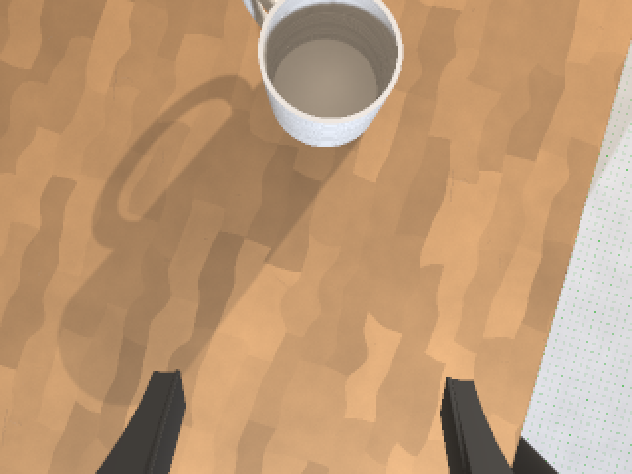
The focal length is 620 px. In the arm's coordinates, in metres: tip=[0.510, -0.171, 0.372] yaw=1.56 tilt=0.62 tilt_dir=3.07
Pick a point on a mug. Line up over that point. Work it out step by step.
Mug: at (325, 56)
Going straight down, the gripper lands at: (309, 275)
Error right in the picture ≈ 0.009 m
Error up in the picture ≈ 0.162 m
Picture right, in the arm's axes = (cos(yaw), sin(yaw)) = (cos(1.56), sin(1.56)) = (0.011, 1.000)
Picture up, in the arm's axes = (-sin(yaw), cos(yaw)) = (-1.000, 0.011)
Move = error right × picture right + error up × picture up = 0.009 × (0.011, 1.000) + 0.162 × (-1.000, 0.011) = (-0.162, 0.011) m
Goal = tip + move = (0.510, -0.171) + (-0.162, 0.011) = (0.348, -0.160) m
Length of the move = √((-0.162)² + 0.011²) = 0.162 m
Already lined up (within 0.02 m)? 0.162 ≥ 0.02, so no
